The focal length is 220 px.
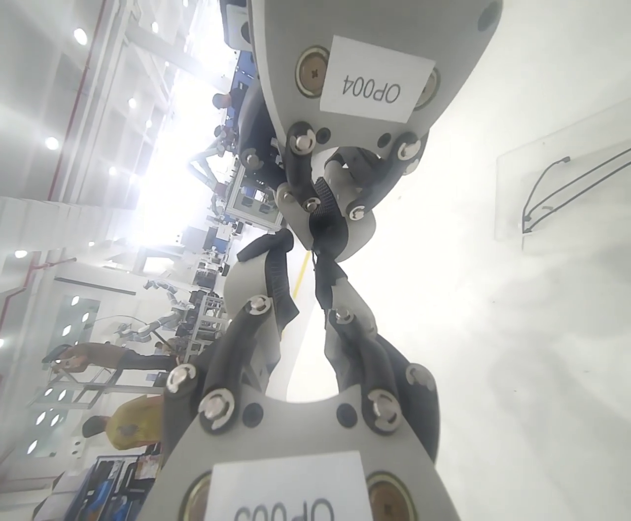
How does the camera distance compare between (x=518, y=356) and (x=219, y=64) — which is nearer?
(x=518, y=356)

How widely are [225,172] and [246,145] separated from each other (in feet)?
13.941

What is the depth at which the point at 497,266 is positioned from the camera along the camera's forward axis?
23.6 cm

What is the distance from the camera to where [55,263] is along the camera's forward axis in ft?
14.620

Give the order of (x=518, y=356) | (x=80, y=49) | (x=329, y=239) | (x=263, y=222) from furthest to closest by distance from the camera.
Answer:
1. (x=80, y=49)
2. (x=263, y=222)
3. (x=518, y=356)
4. (x=329, y=239)

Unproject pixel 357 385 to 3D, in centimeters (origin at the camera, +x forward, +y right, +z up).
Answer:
(6.9, 1.7, -3.9)

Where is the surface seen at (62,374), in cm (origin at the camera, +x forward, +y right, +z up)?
(313.9, -343.7, -165.0)

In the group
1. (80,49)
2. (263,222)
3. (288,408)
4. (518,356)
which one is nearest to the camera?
(288,408)

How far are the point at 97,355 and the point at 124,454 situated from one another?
212.9 cm

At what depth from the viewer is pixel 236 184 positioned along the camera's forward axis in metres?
3.254

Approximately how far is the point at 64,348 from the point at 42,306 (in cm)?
225.6

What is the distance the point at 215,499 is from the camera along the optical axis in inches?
1.78

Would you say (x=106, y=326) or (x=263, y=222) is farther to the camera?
(x=106, y=326)

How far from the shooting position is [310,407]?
0.061 meters

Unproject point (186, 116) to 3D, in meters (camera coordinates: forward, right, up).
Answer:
(5.364, -2.852, 3.476)

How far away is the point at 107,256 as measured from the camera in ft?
17.070

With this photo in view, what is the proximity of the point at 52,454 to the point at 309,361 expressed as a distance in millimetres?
6796

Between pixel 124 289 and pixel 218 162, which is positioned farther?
pixel 124 289

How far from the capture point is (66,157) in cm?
466.0

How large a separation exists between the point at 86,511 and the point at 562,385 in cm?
561.5

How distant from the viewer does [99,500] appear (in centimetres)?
323.0

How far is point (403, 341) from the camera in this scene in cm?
31.1

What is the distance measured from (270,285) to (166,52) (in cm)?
755.1
